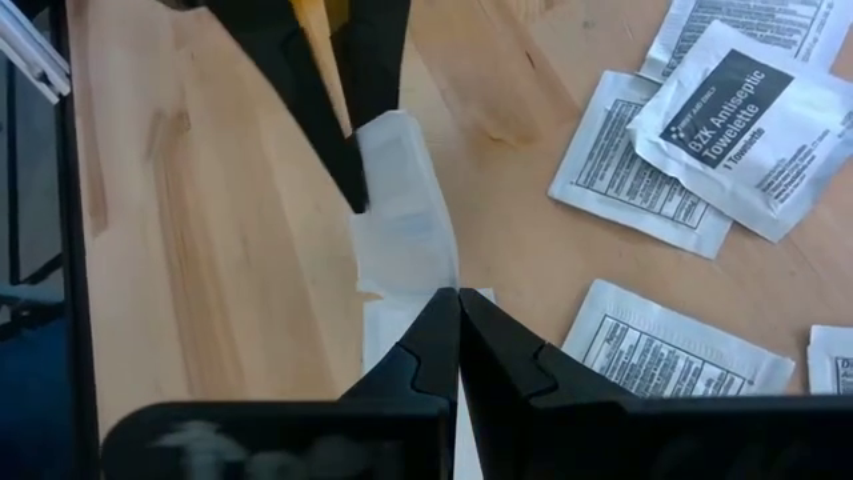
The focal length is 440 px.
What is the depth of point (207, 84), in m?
0.250
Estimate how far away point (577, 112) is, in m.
0.161
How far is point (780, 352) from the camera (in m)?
0.122
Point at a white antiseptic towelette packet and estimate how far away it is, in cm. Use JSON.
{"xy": [741, 126], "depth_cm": 13.3}
